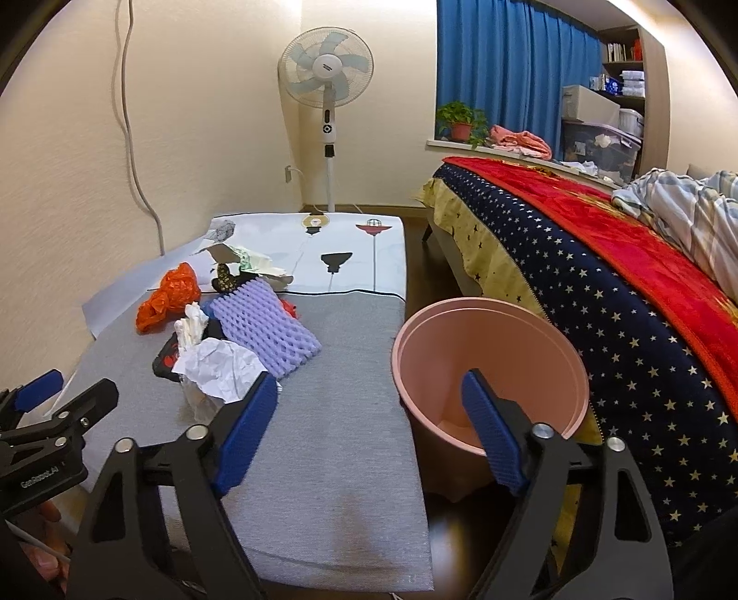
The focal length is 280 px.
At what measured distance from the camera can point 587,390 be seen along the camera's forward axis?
9.59 inches

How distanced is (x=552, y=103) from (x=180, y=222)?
2.74 meters

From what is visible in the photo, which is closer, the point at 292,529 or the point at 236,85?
the point at 292,529

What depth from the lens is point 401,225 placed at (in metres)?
0.63

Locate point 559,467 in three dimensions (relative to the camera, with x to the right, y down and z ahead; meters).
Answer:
(0.049, 0.042, 0.051)

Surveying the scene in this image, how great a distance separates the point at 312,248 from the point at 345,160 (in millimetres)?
1213

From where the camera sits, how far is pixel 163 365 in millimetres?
268

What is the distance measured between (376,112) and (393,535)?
171.5 centimetres

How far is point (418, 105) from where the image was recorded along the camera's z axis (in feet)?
4.30

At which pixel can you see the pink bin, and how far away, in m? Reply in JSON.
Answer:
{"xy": [488, 364], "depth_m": 0.427}

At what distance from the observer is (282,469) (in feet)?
0.64

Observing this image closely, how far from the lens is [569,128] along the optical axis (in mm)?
1611

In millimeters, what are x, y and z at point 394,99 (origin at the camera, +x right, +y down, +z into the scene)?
(143, -1143, 1290)

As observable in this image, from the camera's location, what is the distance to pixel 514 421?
0.07 m

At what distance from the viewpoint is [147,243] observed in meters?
0.44

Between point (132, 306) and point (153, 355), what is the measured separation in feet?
0.54

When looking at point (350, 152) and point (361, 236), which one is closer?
point (361, 236)

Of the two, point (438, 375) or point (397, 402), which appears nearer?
point (397, 402)
